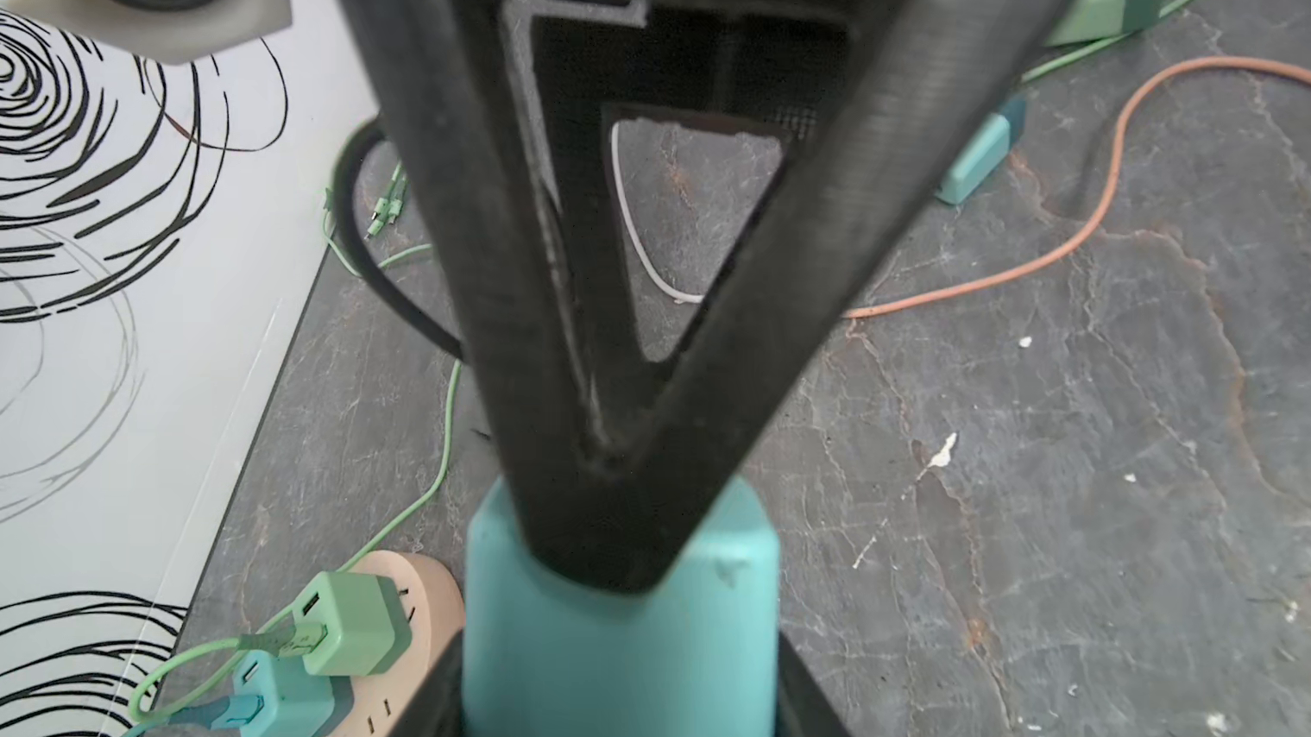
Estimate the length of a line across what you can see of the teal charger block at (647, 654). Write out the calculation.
Actual size ≈ 3.9 cm
Endpoints: (464, 656), (776, 653)
Size in pixels = √((776 - 464)² + (656 - 653)²) = 312 px
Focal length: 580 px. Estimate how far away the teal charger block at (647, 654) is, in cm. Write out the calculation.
Depth = focal length × actual size / size in pixels = 580 × 3.9 / 312 = 7.2 cm
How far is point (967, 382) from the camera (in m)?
0.247
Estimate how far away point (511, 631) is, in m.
0.072
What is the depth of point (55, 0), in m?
0.076
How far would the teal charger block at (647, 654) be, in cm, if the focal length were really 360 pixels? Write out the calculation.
Depth = focal length × actual size / size in pixels = 360 × 3.9 / 312 = 4.5 cm
